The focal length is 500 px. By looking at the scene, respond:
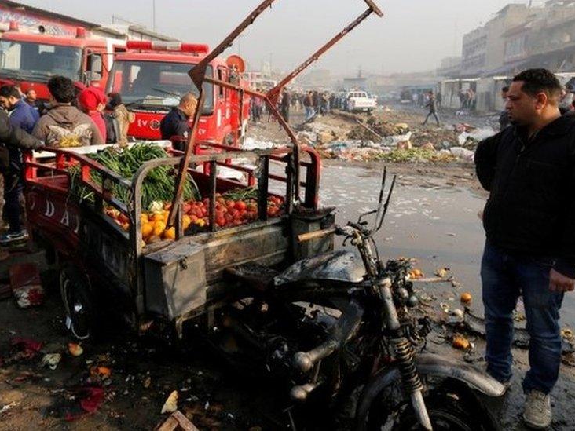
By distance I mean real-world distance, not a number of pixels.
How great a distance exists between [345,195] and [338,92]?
121 ft

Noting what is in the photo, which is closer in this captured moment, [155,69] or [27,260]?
[27,260]

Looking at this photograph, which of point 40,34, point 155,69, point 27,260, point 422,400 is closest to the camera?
point 422,400

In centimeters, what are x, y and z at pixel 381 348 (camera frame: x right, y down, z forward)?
(50, 71, 268)

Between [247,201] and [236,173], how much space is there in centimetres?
393

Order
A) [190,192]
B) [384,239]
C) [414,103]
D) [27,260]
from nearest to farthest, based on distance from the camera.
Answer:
[190,192]
[27,260]
[384,239]
[414,103]

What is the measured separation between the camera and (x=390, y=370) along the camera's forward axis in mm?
2555

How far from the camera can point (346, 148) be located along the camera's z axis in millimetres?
16638

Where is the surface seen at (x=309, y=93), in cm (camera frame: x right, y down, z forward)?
(140, -783, 3180)

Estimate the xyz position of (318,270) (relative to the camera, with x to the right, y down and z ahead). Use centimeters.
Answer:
(18, 32, 293)

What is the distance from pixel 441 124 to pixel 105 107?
22814 mm

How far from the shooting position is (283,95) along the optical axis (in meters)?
25.6

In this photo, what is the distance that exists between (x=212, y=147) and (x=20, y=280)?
2325 mm

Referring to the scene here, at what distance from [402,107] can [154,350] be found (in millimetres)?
54123

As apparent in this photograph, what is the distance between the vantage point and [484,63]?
7905cm

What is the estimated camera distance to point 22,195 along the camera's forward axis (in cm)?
650

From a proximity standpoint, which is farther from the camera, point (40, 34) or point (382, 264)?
point (40, 34)

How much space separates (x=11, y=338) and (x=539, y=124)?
4.24 meters

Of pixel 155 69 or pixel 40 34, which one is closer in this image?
pixel 155 69

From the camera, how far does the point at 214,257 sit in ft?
11.1

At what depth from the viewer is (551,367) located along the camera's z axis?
316 cm

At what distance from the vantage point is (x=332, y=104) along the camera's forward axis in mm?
38224

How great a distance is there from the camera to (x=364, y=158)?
15.3 meters
